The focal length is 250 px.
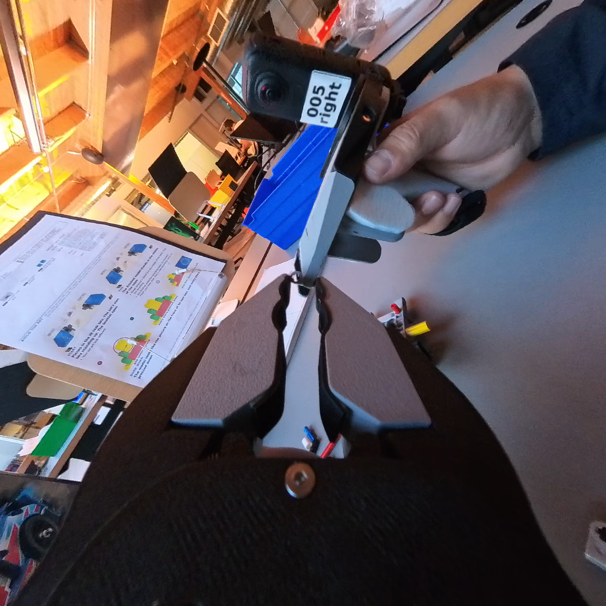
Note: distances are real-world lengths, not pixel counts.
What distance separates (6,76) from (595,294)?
19.356 ft

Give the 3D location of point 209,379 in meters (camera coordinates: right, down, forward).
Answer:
(-0.028, 0.023, 0.075)

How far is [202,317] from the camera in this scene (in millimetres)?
477

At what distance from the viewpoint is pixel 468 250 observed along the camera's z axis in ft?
0.701

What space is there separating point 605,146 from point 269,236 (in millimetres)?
443

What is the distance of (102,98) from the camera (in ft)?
14.828

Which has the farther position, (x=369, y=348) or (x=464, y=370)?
(x=464, y=370)

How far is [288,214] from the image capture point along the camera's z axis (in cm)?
47.6

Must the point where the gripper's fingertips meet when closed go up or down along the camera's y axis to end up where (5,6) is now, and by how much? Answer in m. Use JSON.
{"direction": "up", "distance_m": 2.680}

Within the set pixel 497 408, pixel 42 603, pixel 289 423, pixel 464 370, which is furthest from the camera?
pixel 289 423

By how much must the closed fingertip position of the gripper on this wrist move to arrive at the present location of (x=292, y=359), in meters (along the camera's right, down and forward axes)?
(-0.013, 0.085, 0.163)

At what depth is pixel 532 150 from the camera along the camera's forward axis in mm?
181

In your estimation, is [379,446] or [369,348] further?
[369,348]

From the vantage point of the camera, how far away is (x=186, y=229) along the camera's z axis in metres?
1.958

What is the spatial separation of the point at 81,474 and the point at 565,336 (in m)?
2.188

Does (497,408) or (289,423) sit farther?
(289,423)

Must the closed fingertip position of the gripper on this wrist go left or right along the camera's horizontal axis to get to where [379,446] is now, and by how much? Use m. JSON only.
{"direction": "right", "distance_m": 0.018}

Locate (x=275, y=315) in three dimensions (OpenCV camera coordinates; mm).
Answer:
(-11, 5, 101)

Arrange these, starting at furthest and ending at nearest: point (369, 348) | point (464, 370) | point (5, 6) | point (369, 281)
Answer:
point (5, 6) > point (369, 281) > point (464, 370) > point (369, 348)

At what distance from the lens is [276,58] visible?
170 millimetres

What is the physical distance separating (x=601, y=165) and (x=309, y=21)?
7257 millimetres

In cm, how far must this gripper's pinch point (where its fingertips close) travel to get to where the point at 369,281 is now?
15.4

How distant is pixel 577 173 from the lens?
18.2 cm

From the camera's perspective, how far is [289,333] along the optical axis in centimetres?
34.9

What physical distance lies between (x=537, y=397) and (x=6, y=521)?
0.537m

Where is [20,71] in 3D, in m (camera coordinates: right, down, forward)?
(-3.185, -2.602, 2.861)

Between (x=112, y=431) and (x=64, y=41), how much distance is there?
6438 millimetres
